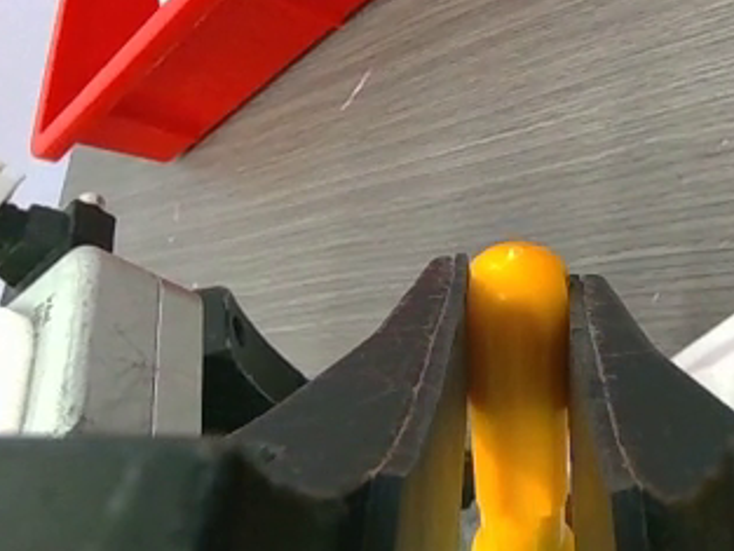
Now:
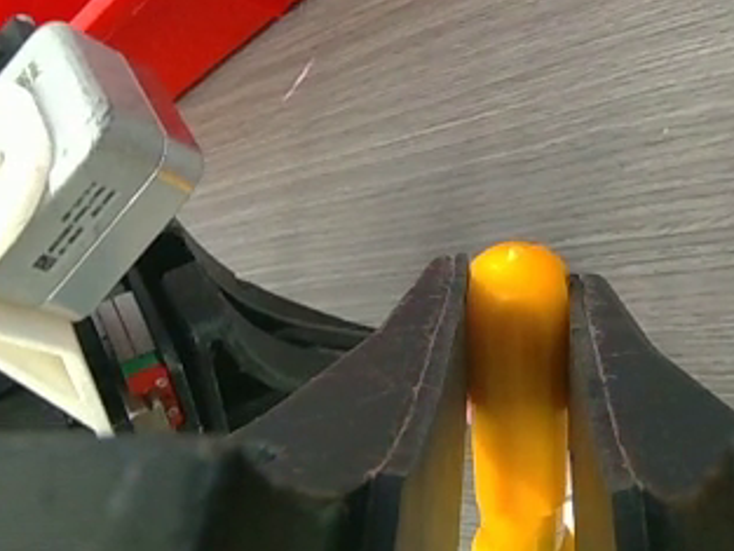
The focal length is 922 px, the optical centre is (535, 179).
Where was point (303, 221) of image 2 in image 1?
[360, 231]
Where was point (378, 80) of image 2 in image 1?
[434, 90]
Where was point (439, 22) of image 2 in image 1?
[495, 31]
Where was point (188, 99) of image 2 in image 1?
[249, 108]
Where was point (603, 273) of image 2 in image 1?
[661, 287]
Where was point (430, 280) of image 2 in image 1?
on the gripper
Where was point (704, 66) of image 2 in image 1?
out of view
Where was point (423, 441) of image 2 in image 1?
on the gripper
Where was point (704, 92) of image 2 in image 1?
out of view
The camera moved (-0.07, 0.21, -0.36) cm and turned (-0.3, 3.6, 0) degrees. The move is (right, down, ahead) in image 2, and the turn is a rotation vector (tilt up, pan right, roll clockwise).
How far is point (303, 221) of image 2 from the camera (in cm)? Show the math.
Same point in image 1: (360, 231)
Lens distortion: small
Without the rotation = (360, 231) rotated by (0.3, -3.6, 0) degrees = (299, 227)
Shift in y = 227 - 221 = 6 px, too small to triangulate
Depth ≈ 39.1 cm
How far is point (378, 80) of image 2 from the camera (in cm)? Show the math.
Same point in image 1: (434, 90)
Lens distortion: small
Without the rotation = (434, 90) rotated by (0.3, -3.6, 0) degrees = (375, 84)
Shift in y = 84 - 80 = 4 px, too small to triangulate
Depth ≈ 38.0 cm
